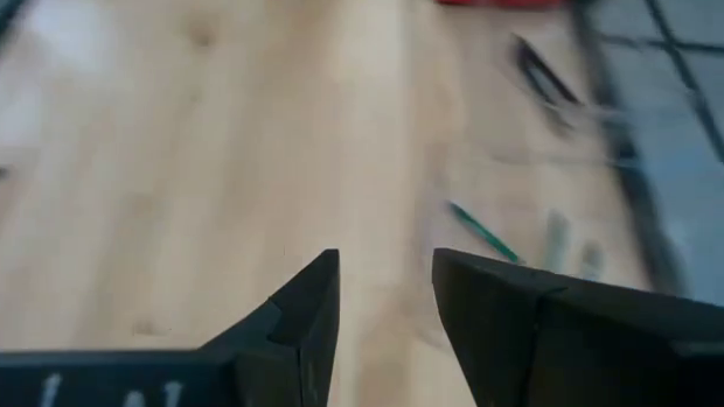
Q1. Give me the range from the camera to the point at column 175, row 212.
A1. 36.1 cm

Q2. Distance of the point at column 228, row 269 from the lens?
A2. 34.2 cm

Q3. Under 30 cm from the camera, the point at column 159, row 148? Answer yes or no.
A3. no

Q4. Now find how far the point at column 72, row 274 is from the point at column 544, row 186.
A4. 46.8 cm

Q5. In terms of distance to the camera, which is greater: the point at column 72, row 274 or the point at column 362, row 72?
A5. the point at column 362, row 72

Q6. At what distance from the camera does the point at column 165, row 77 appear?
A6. 42.9 cm

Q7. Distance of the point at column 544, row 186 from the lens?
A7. 41.1 cm

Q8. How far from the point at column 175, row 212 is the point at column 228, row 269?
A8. 8.0 cm

